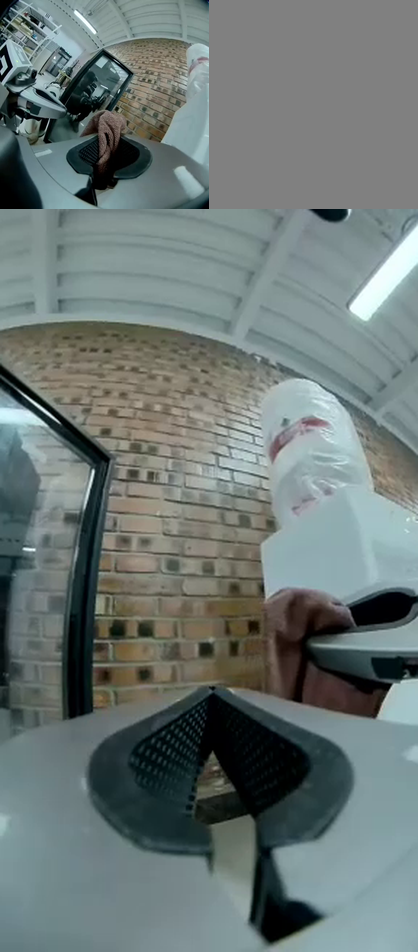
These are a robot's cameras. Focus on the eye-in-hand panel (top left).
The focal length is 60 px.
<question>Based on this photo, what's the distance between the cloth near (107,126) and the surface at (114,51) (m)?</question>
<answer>1.785 m</answer>
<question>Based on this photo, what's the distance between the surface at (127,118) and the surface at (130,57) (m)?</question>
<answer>0.984 m</answer>
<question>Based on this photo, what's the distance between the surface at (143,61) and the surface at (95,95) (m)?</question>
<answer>0.810 m</answer>
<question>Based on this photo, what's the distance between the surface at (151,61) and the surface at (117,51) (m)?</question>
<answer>0.919 m</answer>
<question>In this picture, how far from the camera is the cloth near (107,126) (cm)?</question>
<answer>8.9 cm</answer>
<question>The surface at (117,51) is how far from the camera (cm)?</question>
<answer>112.5 cm</answer>
